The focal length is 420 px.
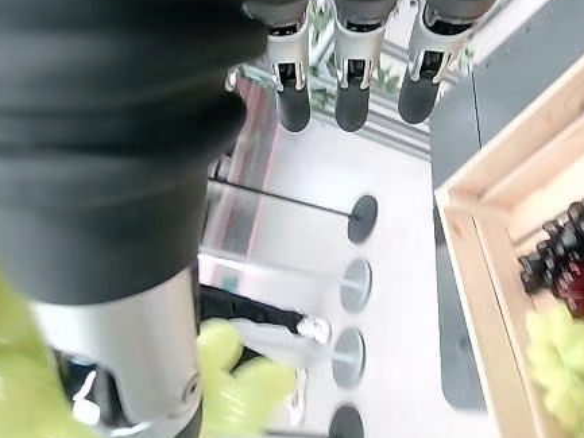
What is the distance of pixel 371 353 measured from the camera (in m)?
1.744

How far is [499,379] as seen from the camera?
1.206ft

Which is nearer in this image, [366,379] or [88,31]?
[88,31]

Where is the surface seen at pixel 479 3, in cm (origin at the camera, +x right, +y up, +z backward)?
(4.4, 5.1, -10.1)

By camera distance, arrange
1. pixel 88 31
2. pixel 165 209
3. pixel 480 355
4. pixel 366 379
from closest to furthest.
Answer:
pixel 88 31 → pixel 165 209 → pixel 480 355 → pixel 366 379

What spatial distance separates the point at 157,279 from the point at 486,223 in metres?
0.492

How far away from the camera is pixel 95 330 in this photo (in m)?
0.075

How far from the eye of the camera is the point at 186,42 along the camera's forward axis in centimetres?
5.1

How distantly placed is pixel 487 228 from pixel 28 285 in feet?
1.644

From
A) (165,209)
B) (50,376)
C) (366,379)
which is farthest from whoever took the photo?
(366,379)

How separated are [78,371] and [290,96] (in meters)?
0.140

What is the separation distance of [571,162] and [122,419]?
0.512 m

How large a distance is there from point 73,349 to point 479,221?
49.3 cm

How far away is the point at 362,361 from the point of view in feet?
5.841

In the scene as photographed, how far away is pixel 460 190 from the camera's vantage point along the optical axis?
20.46 inches

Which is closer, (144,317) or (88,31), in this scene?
(88,31)

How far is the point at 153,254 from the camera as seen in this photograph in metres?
0.071

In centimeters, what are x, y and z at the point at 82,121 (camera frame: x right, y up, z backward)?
(-2.6, 1.2, -5.3)

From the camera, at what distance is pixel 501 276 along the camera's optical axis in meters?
0.444

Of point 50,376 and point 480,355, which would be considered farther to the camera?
point 480,355

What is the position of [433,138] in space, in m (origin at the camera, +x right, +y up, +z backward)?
(0.287, 0.163, -0.858)

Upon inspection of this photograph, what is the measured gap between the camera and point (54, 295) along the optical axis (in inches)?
2.80
